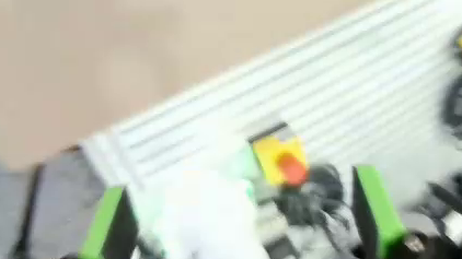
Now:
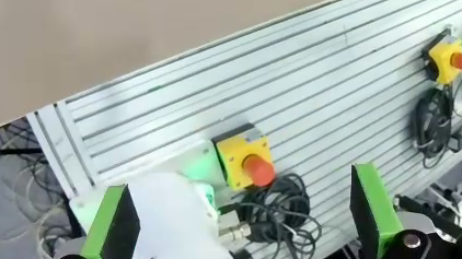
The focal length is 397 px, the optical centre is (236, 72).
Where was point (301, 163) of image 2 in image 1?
[336, 153]
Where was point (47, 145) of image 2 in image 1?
[98, 156]
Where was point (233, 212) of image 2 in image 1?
[271, 203]
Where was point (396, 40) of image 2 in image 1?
[428, 31]
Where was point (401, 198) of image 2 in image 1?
[429, 183]
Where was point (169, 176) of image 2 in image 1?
[209, 175]
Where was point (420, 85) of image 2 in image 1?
[453, 72]
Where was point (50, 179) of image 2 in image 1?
hidden
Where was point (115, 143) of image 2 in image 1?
[159, 149]
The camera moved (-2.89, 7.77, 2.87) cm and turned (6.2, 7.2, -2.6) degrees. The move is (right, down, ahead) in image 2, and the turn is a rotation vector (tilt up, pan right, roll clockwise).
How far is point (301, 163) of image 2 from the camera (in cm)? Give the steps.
Same point in image 1: (336, 153)
Lens distortion: small
Corrected for the turn = (336, 153) rotated by (-6.2, -7.2, 2.6) degrees = (282, 200)
Shift in y = 200 − 163 = 37 px
Pixels from centre = 200 − 72 = 128 px
Depth = (focal length × move down − pixels from centre × move ahead) ÷ shift = (397 × 7.77 − 128 × 2.87) ÷ 37 = (3084.69 − 367.36) ÷ 37 = 2717.33 ÷ 37 = 73.4 cm
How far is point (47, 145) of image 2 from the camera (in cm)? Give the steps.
Same point in image 1: (98, 156)
Lens distortion: too large to triangulate
Depth ≈ 51.8 cm
